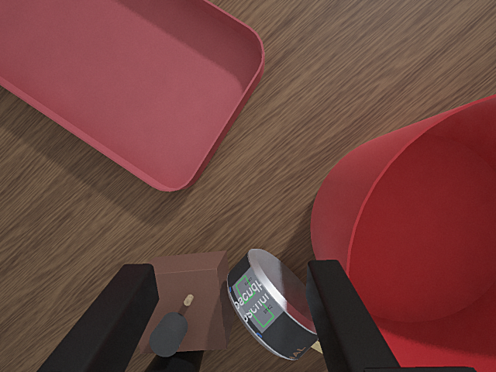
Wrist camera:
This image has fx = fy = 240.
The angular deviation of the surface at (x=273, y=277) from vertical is 0°.
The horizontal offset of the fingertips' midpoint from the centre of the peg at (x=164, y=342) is 10.5 centimetres.
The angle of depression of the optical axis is 85°.
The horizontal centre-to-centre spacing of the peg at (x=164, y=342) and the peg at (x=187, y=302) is 2.9 centimetres.
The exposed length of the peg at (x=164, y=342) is 2.0 centimetres.
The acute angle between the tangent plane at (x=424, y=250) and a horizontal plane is 0°.
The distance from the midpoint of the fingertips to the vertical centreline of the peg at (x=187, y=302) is 7.7 centimetres.
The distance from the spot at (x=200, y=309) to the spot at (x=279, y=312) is 7.7 centimetres.
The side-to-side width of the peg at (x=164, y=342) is 2.4 centimetres.
